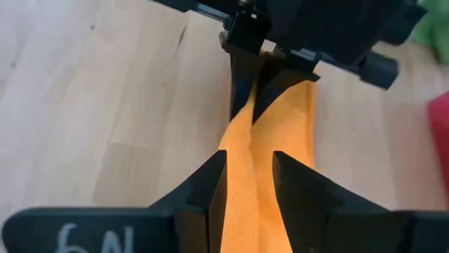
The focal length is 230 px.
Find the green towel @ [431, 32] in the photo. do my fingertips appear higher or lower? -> In the photo, the fingertips appear lower than the green towel @ [431, 32].
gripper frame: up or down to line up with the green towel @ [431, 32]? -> In the gripper's frame, pointing straight at the green towel @ [431, 32] requires the gripper to move up.
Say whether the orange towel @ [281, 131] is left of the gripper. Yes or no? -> no
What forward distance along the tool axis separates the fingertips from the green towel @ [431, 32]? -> Approx. 22.4 centimeters.
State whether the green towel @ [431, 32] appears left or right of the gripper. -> Right, that's it.
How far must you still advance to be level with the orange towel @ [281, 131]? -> Estimated 11.2 centimeters.
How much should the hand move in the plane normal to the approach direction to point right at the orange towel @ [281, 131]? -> Move 4.6 centimeters to the right and 2.9 centimeters down.
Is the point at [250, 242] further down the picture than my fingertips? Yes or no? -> Yes.
